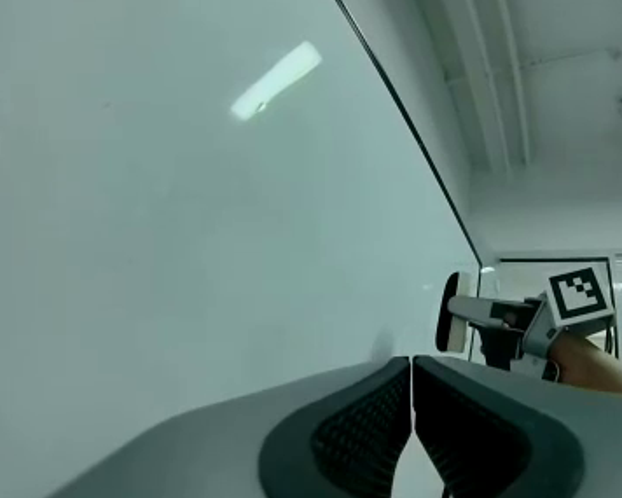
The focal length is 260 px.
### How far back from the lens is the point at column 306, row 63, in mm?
288 mm

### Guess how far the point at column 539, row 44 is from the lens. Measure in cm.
115.0 cm

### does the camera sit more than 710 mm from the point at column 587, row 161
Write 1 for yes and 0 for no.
1

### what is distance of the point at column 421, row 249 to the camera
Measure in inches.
18.8 in

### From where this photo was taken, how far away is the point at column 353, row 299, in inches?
13.3 in

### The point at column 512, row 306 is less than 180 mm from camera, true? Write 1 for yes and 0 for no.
0

